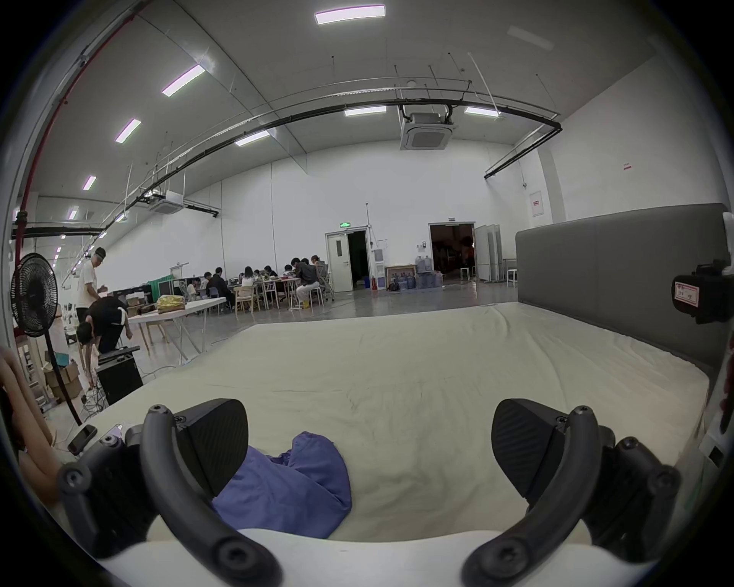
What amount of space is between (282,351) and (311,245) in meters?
6.811

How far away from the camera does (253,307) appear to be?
5.399 m

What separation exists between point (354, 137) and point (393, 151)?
4.883 feet

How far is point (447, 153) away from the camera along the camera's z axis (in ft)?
21.211

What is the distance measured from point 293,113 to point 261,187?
351.5 centimetres

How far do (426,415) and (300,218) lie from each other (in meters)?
7.768

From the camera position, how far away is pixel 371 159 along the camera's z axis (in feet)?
22.034

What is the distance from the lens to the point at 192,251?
7.579 m

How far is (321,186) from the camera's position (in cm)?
697.0

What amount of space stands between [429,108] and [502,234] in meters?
4.924

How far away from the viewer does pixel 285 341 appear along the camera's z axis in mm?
1089

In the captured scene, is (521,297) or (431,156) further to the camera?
(431,156)

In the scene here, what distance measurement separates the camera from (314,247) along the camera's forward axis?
728.0cm

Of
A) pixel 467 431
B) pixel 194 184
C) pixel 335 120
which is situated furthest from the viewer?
pixel 194 184

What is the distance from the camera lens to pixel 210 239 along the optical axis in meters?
7.464

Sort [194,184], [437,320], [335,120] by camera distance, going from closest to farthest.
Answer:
1. [437,320]
2. [335,120]
3. [194,184]

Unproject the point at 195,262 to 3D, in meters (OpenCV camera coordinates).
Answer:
(-7.605, -1.389, 7.639)

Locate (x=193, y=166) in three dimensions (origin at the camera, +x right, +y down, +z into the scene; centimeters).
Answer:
(-627.9, -463.5, 528.7)

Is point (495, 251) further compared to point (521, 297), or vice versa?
point (495, 251)

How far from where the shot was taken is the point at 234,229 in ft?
24.142

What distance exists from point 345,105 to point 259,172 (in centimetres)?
578.1

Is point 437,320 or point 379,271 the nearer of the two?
point 437,320

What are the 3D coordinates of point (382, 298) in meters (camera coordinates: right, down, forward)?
(0.391, 0.119, 5.610)
